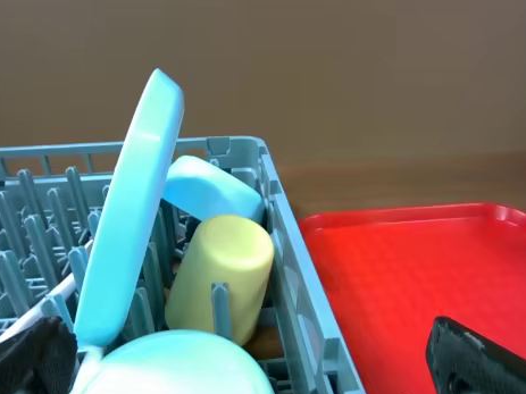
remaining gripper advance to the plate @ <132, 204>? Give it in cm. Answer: 8.7
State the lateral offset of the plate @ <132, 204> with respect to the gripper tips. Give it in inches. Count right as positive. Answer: -2.2
